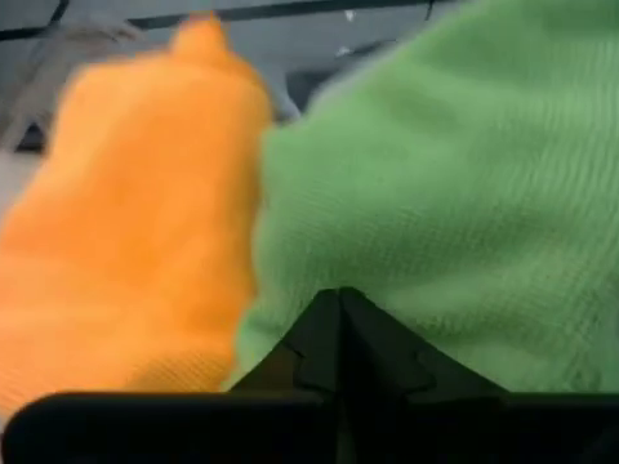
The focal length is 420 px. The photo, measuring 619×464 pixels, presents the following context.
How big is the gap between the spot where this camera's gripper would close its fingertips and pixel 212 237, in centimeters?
5.2

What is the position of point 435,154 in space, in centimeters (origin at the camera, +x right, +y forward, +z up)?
(3.1, 10.4, 1.9)

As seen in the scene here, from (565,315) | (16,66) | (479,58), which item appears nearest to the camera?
(565,315)

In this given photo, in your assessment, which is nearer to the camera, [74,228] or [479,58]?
[479,58]

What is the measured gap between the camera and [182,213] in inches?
5.56

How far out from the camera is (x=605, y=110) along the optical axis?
9.7cm

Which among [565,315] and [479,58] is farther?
[479,58]

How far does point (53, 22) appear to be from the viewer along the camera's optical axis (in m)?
2.067

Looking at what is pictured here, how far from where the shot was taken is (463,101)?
107mm

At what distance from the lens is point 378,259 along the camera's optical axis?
100mm

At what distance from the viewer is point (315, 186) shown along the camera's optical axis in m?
0.108

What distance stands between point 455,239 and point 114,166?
11.7cm

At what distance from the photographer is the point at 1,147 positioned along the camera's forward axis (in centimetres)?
33.2

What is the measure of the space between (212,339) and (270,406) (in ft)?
0.314

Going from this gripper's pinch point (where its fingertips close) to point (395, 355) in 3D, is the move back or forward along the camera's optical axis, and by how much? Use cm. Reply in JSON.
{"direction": "back", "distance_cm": 3.9}

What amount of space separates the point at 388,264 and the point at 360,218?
1.3 centimetres

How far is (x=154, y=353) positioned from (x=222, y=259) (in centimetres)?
3.5

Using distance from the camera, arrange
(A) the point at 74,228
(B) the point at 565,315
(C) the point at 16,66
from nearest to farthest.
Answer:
(B) the point at 565,315 → (A) the point at 74,228 → (C) the point at 16,66

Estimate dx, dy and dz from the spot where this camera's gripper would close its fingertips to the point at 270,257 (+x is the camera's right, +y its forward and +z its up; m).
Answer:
(-0.017, 0.001, 0.013)

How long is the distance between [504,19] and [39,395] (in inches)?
6.44

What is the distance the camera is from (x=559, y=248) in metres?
0.092

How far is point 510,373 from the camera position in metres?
0.093

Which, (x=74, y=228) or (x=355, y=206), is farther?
(x=74, y=228)

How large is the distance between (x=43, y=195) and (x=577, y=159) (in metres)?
0.171

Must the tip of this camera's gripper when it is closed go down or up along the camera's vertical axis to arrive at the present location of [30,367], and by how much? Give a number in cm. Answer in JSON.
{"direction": "down", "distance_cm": 2.1}

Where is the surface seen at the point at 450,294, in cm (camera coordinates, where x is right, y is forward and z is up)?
(3.2, 9.7, -1.4)

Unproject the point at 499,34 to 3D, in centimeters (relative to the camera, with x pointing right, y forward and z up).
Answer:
(4.9, 10.9, 5.1)
